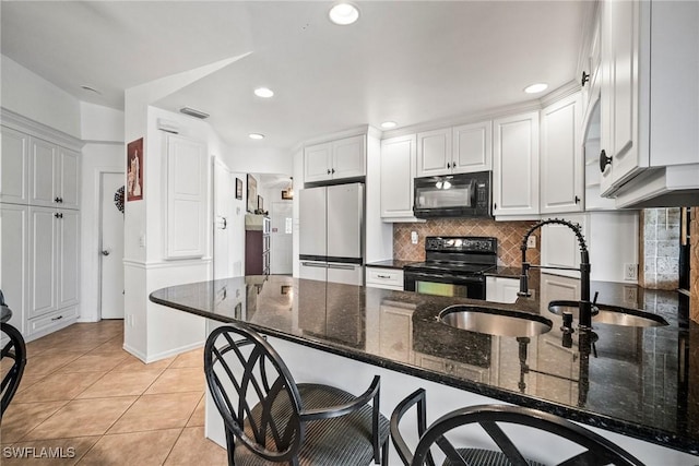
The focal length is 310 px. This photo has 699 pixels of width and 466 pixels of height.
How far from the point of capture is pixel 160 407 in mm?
2098

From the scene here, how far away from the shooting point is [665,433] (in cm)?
51

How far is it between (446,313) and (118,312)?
4246mm

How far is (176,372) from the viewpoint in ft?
8.55

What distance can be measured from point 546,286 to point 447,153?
1.65 meters

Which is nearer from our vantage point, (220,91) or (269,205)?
(220,91)

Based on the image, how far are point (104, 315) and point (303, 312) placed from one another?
12.9 ft

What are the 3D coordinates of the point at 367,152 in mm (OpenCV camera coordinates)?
(193, -867, 3318)

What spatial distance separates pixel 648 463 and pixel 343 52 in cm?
226

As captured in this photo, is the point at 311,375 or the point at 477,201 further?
the point at 477,201

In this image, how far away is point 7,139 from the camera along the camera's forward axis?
2773 mm

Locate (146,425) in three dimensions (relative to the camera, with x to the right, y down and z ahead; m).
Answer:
(-1.25, 1.19, 1.91)

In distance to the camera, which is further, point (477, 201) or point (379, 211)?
point (379, 211)

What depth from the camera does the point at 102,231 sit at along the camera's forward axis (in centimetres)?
381

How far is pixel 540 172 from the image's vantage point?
8.60 feet

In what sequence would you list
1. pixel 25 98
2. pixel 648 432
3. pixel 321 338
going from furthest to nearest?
pixel 25 98
pixel 321 338
pixel 648 432

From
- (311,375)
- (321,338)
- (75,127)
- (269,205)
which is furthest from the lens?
(269,205)

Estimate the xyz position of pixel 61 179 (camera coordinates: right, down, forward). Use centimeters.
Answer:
(-318, -59, 341)

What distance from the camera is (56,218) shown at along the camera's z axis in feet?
11.0

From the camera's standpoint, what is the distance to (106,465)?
1.59 m

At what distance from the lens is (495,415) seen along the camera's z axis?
1.64 feet

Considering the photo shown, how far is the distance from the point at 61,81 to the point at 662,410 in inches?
171

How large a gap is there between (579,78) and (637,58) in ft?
5.74
